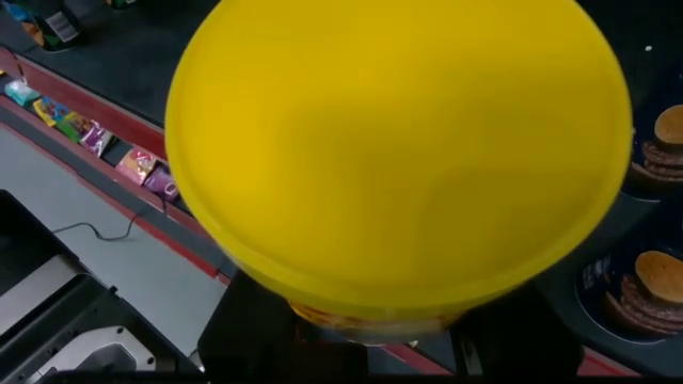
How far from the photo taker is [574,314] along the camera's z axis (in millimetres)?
254

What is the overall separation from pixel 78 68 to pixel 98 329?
359 mm

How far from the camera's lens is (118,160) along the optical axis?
0.964 metres

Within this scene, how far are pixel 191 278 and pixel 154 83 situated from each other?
3.138 feet

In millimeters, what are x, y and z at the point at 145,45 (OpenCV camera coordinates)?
(-286, -220, 513)

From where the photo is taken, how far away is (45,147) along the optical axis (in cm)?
158.0

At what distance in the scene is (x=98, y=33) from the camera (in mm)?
543

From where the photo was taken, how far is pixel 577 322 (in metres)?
0.251

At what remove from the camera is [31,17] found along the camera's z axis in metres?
0.478

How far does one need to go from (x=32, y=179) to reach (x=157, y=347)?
1.620m

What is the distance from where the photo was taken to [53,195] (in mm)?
1502

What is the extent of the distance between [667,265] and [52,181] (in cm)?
197.5

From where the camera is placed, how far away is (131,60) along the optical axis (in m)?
0.495

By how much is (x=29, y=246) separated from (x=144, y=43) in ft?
1.068

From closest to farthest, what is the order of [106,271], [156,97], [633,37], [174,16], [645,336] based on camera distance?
[645,336] < [633,37] < [156,97] < [174,16] < [106,271]

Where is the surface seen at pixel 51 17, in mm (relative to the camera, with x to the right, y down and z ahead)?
(-402, -248, 489)

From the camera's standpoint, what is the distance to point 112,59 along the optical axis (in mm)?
501

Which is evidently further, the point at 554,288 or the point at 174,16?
the point at 174,16

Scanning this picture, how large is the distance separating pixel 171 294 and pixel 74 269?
843mm

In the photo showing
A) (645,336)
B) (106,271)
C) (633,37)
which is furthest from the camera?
(106,271)

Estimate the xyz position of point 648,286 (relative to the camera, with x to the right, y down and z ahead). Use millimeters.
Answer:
(175, 52, 199)

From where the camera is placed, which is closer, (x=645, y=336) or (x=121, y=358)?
(x=645, y=336)

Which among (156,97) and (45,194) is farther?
(45,194)
